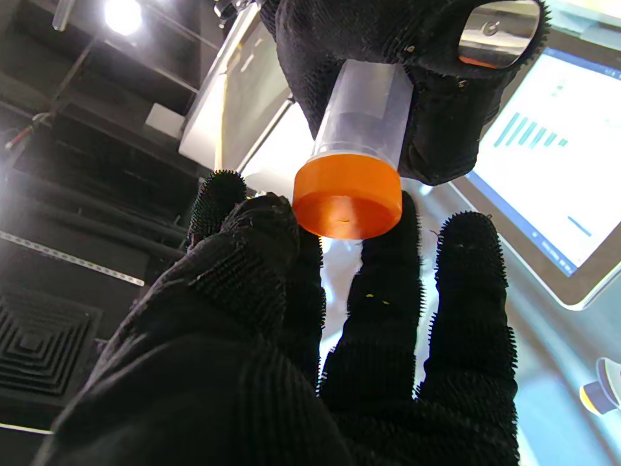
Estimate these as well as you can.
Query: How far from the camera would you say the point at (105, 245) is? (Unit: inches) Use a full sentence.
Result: In this image, the depth of the point at (105, 245) is roughly 93.9 in.
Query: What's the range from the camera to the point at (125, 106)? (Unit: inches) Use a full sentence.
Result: From the lens, the point at (125, 106) is about 140.0 in away.
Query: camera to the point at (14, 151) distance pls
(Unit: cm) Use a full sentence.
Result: The camera is separated from the point at (14, 151) by 255.2 cm.
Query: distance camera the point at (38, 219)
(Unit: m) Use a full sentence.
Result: The point at (38, 219) lies at roughly 2.288 m from the camera.
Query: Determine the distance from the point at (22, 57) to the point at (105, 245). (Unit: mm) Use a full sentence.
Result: A straight line from the point at (22, 57) to the point at (105, 245) would be 2479 mm long.
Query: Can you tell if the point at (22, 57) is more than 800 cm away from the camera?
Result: No
